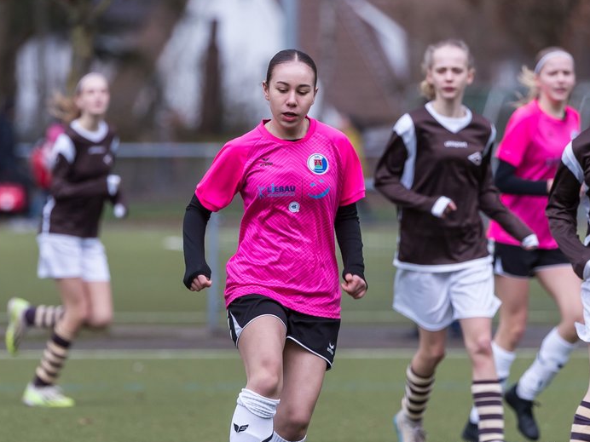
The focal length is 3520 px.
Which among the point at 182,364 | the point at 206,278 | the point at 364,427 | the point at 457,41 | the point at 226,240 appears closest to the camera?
the point at 206,278

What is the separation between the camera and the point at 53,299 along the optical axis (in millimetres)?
38451

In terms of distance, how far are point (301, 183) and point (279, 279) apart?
38 cm

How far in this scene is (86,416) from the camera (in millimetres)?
22433

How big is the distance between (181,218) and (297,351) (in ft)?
137

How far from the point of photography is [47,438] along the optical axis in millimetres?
20305

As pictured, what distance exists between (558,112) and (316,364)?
629 cm

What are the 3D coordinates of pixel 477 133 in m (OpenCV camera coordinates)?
(0.93, -0.45, 17.89)

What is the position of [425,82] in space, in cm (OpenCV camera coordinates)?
(67, -72, 1814)

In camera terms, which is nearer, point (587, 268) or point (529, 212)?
point (587, 268)

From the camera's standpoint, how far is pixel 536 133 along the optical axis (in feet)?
63.9

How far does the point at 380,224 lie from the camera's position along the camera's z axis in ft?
113

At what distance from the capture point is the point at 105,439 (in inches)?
801

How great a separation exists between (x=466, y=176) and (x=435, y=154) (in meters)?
0.23

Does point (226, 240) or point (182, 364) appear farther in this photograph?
point (226, 240)

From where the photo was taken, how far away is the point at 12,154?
5526cm

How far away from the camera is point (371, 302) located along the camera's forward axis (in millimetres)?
36417

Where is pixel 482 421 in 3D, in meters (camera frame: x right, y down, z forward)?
(0.95, 1.02, 17.87)

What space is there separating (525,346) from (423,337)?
13824mm

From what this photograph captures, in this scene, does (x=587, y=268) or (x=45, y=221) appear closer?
(x=587, y=268)

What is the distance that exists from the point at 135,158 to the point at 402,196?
96.7ft

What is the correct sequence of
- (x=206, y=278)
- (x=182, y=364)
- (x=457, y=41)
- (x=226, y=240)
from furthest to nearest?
(x=226, y=240), (x=182, y=364), (x=457, y=41), (x=206, y=278)

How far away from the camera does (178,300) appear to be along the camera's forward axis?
1561 inches
